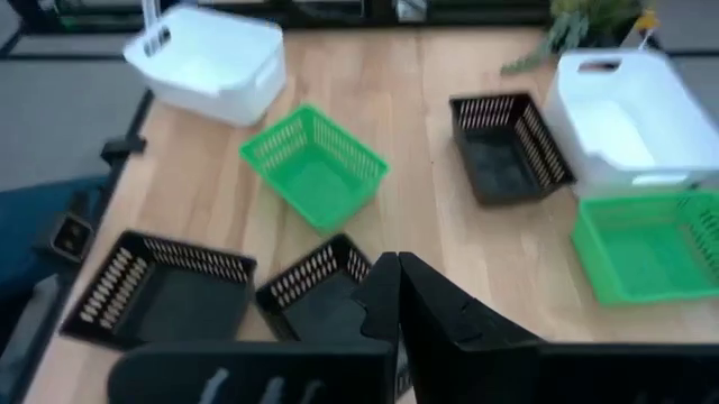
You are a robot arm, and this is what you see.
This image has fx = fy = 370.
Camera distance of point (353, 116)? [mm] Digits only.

520

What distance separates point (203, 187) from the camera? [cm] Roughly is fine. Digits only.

46

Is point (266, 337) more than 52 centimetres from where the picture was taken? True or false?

false

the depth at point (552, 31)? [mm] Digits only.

547

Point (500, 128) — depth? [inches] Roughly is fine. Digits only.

20

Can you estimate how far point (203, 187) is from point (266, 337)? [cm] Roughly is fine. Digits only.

21

